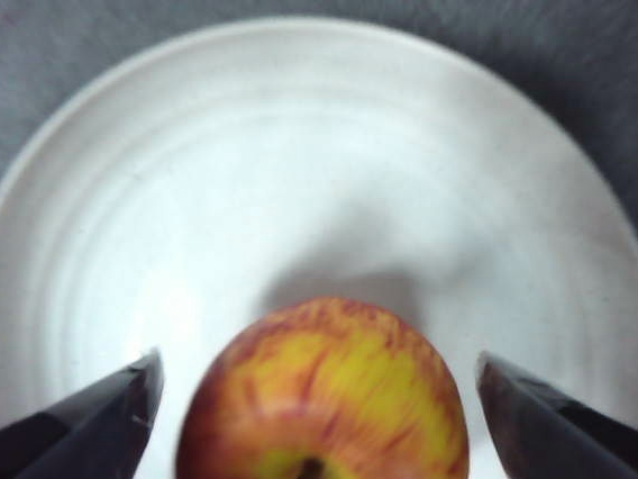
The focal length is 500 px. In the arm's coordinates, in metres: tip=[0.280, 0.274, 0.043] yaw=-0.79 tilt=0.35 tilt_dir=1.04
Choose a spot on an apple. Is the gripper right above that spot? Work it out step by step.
Apple: pixel (325, 432)
Spot straight below the gripper: (322, 366)
Error right in the picture ≈ 0.004 m
Error up in the picture ≈ -0.004 m
Picture right, in the arm's axes = (cos(yaw), sin(yaw)) = (cos(-0.79), sin(-0.79)) = (0.704, -0.710)
Picture up, in the arm's axes = (-sin(yaw), cos(yaw)) = (0.710, 0.704)
Move = error right × picture right + error up × picture up = 0.004 × (0.704, -0.710) + (-0.004) × (0.710, 0.704) = (0.000, -0.006) m
Goal = tip + move = (0.280, 0.274) + (0.000, -0.006) = (0.280, 0.268) m
Distance to move = √(0.000² + (-0.006)²) = 0.006 m
Lined up (within 0.02 m)? 0.006 < 0.02, so yes
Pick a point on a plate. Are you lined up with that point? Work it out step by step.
Plate: pixel (292, 169)
Spot straight below the gripper: (322, 366)
Error right in the picture ≈ -0.012 m
Error up in the picture ≈ 0.056 m
Picture right, in the arm's axes = (cos(yaw), sin(yaw)) = (cos(-0.79), sin(-0.79)) = (0.704, -0.710)
Picture up, in the arm's axes = (-sin(yaw), cos(yaw)) = (0.710, 0.704)
Move = error right × picture right + error up × picture up = -0.012 × (0.704, -0.710) + 0.056 × (0.710, 0.704) = (0.031, 0.048) m
Goal = tip + move = (0.280, 0.274) + (0.031, 0.048) = (0.311, 0.322) m
Distance to move = √(0.031² + 0.048²) = 0.057 m
Lined up (within 0.02 m)? 0.057 ≥ 0.02, so no
